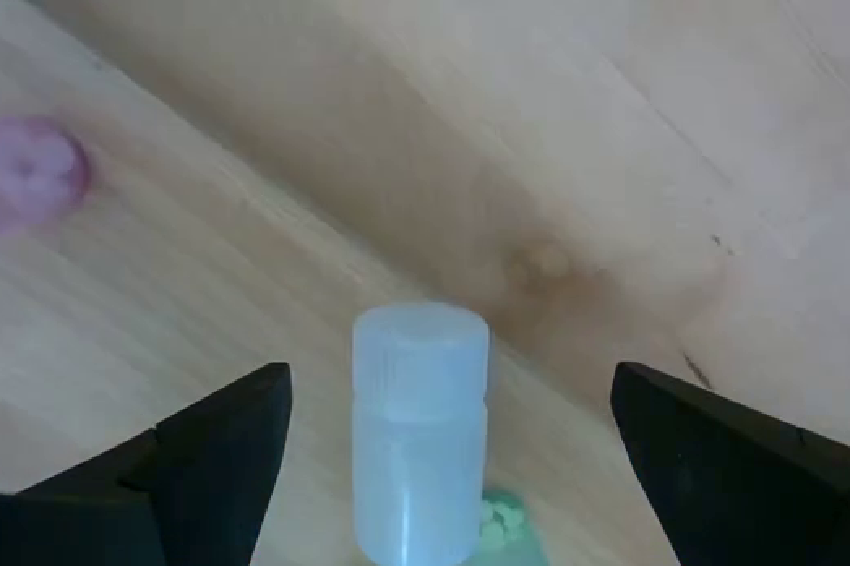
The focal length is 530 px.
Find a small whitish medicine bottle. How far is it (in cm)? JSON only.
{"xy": [420, 341], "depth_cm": 11.8}
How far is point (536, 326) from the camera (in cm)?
19.4
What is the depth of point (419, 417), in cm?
12.0
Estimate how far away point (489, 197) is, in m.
0.18
